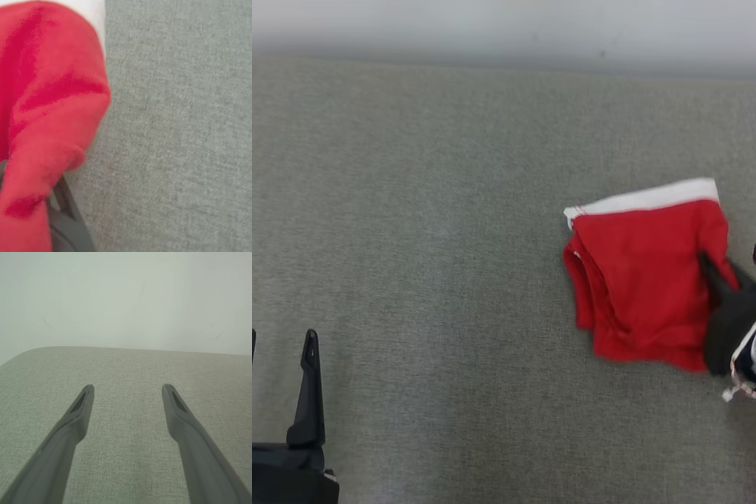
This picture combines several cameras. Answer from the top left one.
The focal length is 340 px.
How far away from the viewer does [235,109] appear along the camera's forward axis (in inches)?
6.41

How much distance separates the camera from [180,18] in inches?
8.07

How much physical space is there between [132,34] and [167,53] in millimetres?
21

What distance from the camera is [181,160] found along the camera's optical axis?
0.140 m

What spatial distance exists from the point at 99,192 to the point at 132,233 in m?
0.019

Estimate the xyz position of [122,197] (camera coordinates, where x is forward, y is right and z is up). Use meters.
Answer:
(0.125, -0.002, -0.026)

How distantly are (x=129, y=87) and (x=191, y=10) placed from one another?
0.255 ft

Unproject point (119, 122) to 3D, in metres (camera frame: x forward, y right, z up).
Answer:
(0.147, -0.003, 0.001)

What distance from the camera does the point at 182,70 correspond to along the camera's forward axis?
17.4 cm

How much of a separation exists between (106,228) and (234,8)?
0.159 m

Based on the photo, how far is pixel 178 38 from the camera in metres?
0.192

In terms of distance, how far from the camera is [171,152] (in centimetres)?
14.2

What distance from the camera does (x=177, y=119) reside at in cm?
15.3

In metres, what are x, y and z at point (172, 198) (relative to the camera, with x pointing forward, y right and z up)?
(0.129, 0.016, -0.026)

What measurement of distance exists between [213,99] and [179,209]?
59 millimetres

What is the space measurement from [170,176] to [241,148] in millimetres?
34

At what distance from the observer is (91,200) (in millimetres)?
122

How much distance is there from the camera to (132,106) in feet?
0.505
